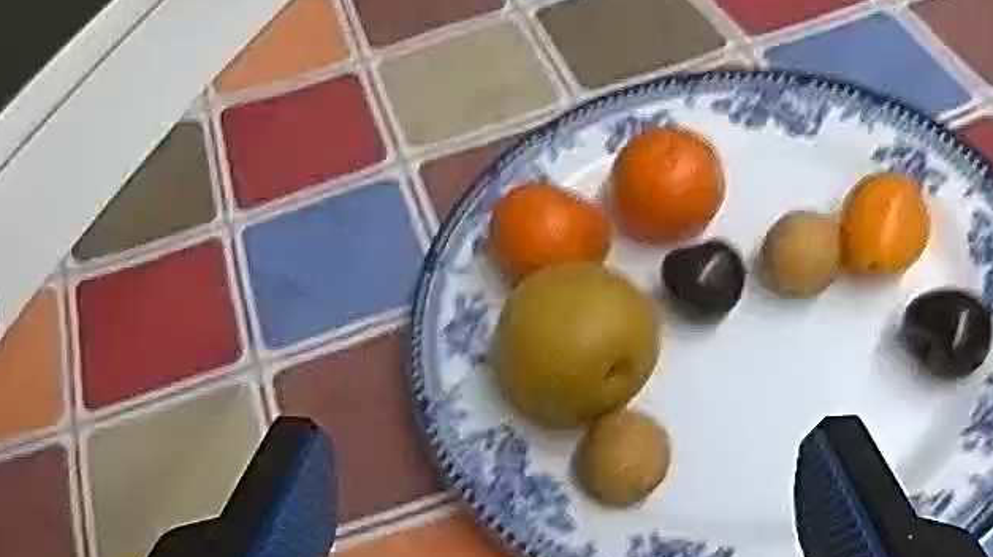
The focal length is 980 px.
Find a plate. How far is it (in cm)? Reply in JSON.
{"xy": [705, 551], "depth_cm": 25.9}
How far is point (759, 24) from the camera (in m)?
0.428
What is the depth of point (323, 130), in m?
0.415
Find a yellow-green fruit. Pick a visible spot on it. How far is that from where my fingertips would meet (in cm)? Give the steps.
Where the fingertips would meet: at (573, 443), depth ≈ 12.9 cm
Yellow-green fruit: at (572, 352), depth ≈ 27.4 cm
Ahead = object depth - fingertip depth = 27.4 - 12.9 = 14.5 cm
Right of the fingertips ≈ 0.1 cm
Down from the fingertips ≈ 1.4 cm
Straight-line distance = sqrt(ahead^2 + right^2 + down^2) = sqrt(14.5^2 + 0.1^2 + 1.4^2) = 14.6 cm
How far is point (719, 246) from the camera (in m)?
0.315
